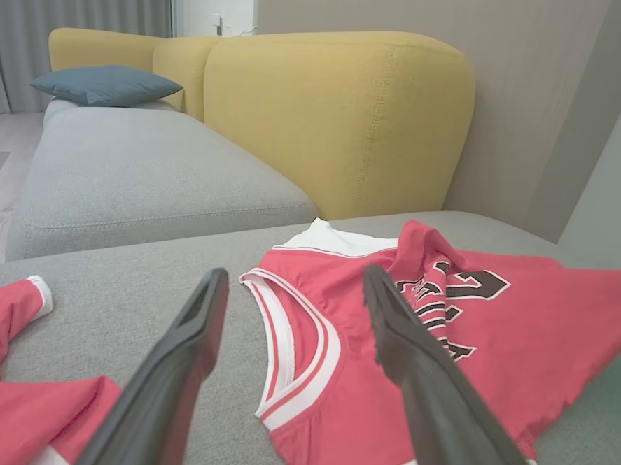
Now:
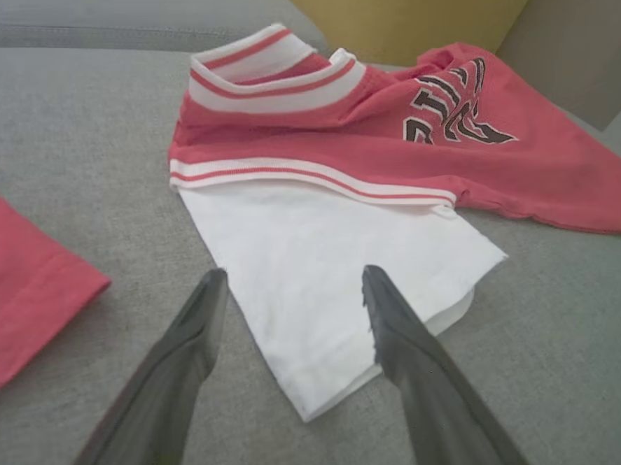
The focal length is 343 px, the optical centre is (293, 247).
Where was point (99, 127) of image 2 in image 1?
[155, 315]
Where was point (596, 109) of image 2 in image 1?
[547, 218]
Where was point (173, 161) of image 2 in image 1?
hidden
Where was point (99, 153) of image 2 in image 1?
[157, 335]
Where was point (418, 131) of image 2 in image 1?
hidden
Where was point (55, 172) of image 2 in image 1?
[131, 353]
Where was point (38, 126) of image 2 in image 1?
[115, 320]
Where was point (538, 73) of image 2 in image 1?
[488, 198]
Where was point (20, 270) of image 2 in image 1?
hidden
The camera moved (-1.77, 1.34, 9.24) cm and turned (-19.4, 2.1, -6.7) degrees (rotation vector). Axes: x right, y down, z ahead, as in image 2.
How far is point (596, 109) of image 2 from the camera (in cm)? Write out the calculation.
Match in image 1: (547, 218)
Lens distortion: too large to triangulate
Depth by eye ≈ 64.5 cm
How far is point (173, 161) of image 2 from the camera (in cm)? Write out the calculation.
Match in image 1: hidden, so can't triangulate
Depth by eye ≈ 16.9 cm
